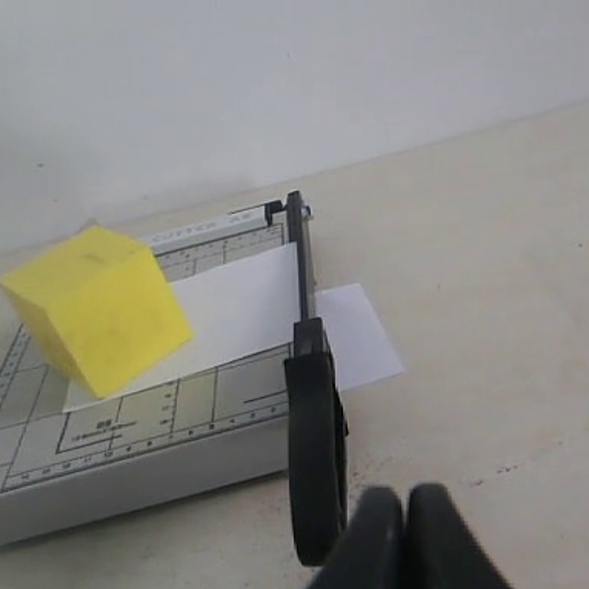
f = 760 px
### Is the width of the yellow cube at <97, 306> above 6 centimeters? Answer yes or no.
yes

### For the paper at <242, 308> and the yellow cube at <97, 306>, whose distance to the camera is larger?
the paper

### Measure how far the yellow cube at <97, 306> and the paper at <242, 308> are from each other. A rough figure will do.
8 centimeters

